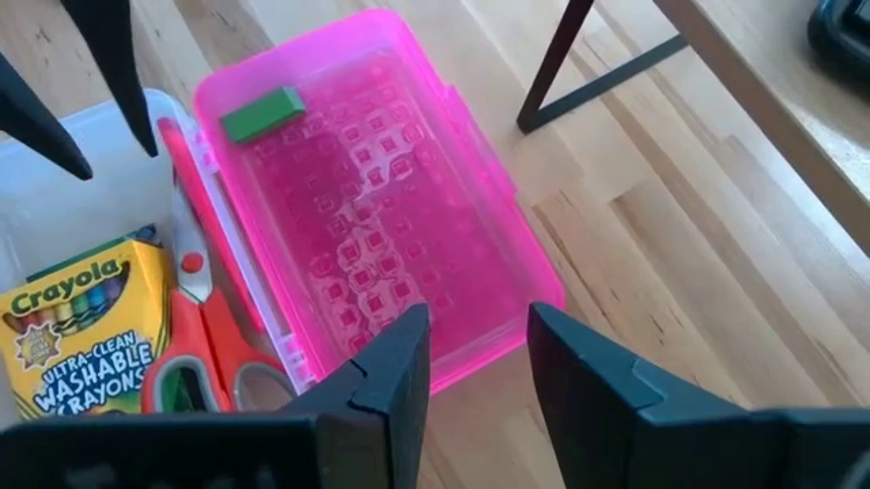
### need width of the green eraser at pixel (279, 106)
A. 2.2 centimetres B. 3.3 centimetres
A.

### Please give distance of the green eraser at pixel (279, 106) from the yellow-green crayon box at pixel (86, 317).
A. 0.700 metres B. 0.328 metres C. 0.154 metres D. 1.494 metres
C.

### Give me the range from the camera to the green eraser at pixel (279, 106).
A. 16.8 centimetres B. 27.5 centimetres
B.

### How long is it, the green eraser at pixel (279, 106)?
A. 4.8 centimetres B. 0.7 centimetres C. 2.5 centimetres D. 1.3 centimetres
A.

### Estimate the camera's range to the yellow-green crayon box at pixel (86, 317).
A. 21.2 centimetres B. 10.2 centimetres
A.

